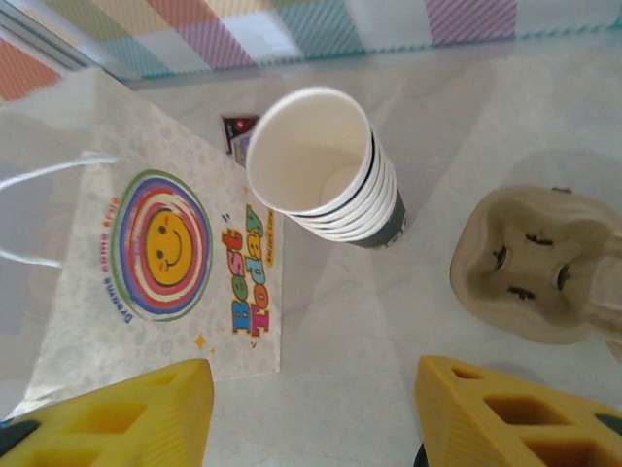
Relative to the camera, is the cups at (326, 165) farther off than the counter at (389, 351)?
No
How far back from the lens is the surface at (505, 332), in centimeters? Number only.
34.7
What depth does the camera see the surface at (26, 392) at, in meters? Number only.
0.204
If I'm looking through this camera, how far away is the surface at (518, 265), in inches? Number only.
12.6
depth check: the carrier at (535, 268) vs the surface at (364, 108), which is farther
surface at (364, 108)
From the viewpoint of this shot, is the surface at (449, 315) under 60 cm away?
Yes
